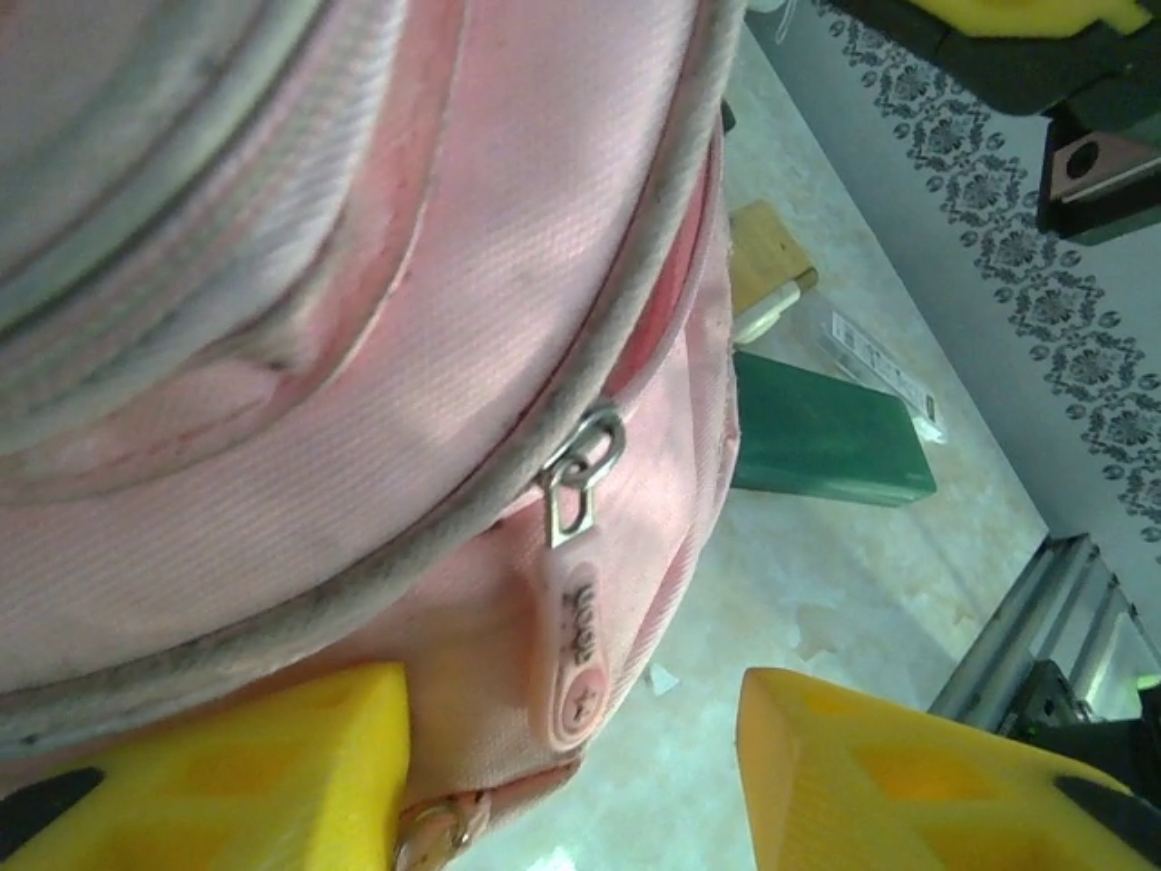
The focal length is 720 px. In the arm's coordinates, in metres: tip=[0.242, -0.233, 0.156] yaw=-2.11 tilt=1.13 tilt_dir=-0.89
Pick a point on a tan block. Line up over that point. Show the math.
Tan block: at (771, 253)
Spot straight below the gripper: (574, 702)
Gap right in the picture ≈ 0.193 m
Gap up in the picture ≈ 0.275 m
Picture right, in the arm's axes = (cos(yaw), sin(yaw)) = (cos(-2.11), sin(-2.11)) = (-0.513, -0.858)
Picture up, in the arm's axes = (-sin(yaw), cos(yaw)) = (0.858, -0.513)
Move = gap right × picture right + gap up × picture up = 0.193 × (-0.513, -0.858) + 0.275 × (0.858, -0.513) = (0.137, -0.307) m
New position = tip + move = (0.242, -0.233) + (0.137, -0.307) = (0.379, -0.540) m
Length of the move = √(0.137² + (-0.307)²) = 0.336 m
Lined up before the move (within 0.02 m)? 0.336 ≥ 0.02, so no
